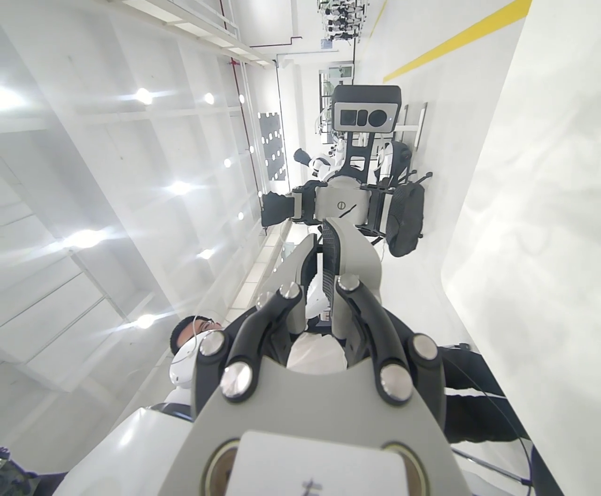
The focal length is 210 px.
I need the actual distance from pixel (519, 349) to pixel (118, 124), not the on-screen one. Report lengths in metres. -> 4.90 meters.
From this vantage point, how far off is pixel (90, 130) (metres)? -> 2.96 meters.
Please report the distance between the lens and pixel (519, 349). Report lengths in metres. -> 0.30 meters.
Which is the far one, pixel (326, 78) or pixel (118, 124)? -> Pixel (326, 78).
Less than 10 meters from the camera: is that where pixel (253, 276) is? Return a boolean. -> True
